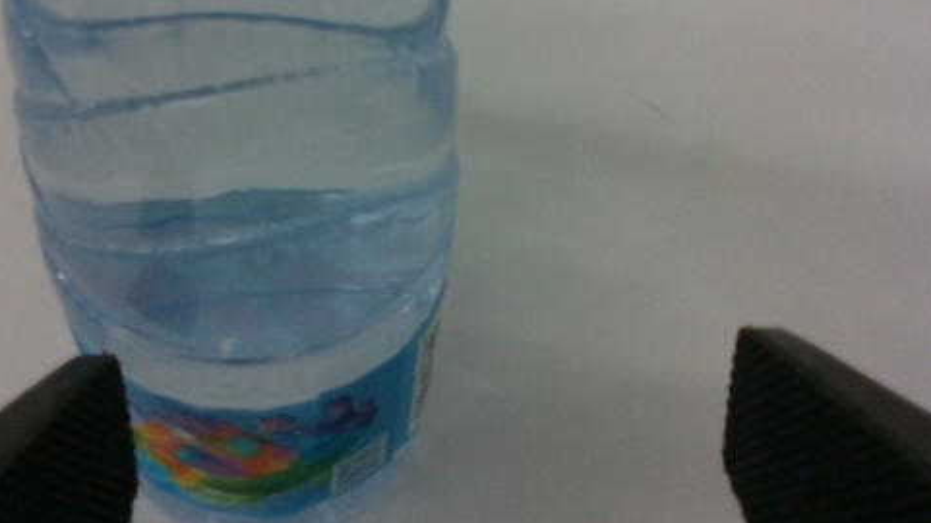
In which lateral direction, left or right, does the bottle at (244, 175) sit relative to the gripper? left
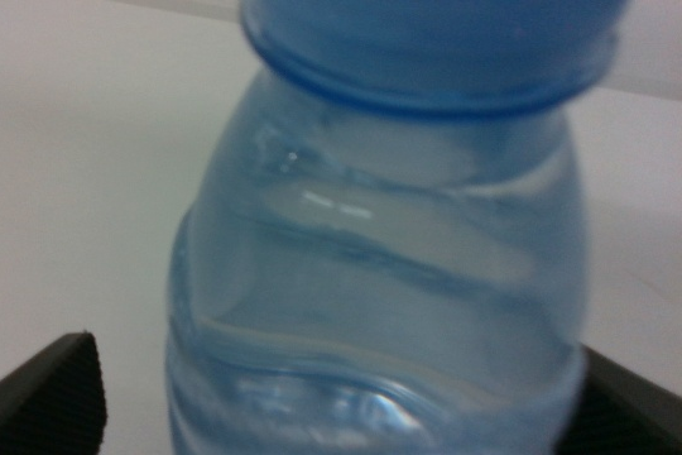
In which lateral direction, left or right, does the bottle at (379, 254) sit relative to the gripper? right
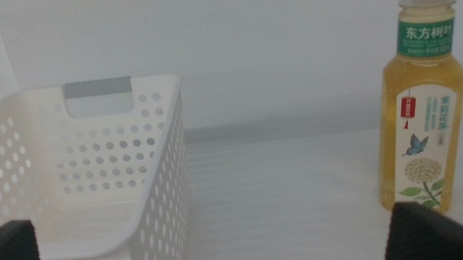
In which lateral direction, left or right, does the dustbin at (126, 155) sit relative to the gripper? left
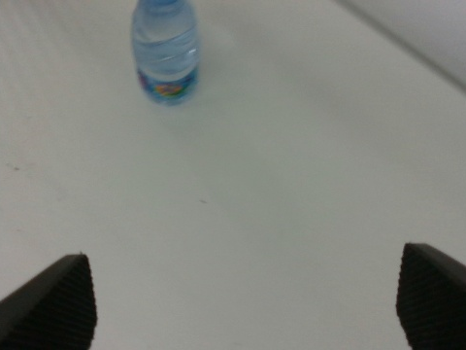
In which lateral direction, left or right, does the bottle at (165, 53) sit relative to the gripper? left
